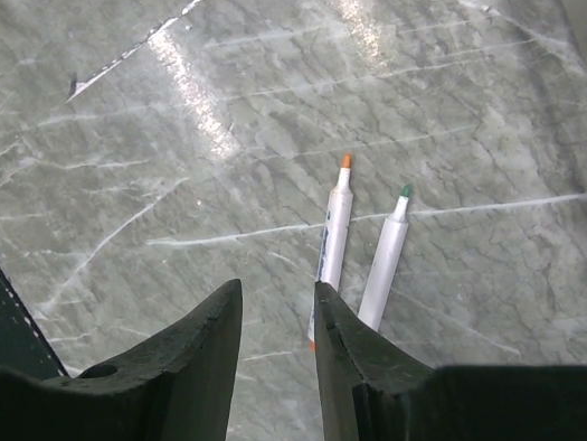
Any idea how far the green-tipped pen near <386, 256> is from the orange-tipped pen near <334, 217>?
3.5cm.
is the camera less than 20cm away from the orange-tipped pen near <334, 217>
Return a boolean.
False
Depth reading at the surface at <314, 102>?
23.9cm.
Checking: how far is the surface at <295, 316> from my camera right now?
26.0cm.
Distance of the surface at <138, 397> relative to the surface at <557, 249>?
23.7cm.
